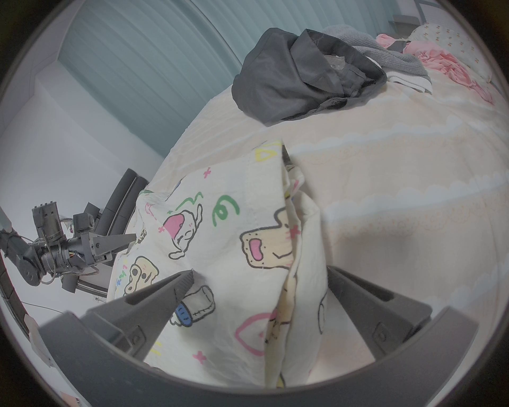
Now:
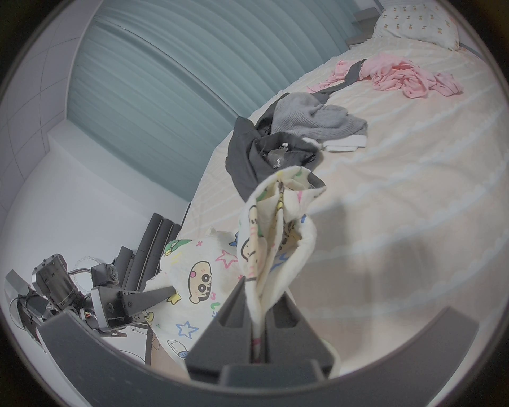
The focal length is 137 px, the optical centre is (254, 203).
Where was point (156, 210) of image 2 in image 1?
[131, 166]
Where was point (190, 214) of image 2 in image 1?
[166, 161]
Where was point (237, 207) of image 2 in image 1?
[243, 133]
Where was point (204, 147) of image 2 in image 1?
[196, 100]
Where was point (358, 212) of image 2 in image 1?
[456, 145]
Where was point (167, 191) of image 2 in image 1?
[146, 146]
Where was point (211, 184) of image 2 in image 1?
[201, 125]
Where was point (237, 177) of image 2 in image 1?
[257, 80]
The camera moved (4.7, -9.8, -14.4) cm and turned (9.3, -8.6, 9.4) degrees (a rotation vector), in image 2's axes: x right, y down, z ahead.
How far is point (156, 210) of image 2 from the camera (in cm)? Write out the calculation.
Same point in image 1: (131, 166)
Lens distortion: too large to triangulate
Estimated depth: about 181.6 cm
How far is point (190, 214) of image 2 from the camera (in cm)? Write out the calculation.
Same point in image 1: (166, 161)
Lens distortion: too large to triangulate
Estimated depth: about 72.1 cm
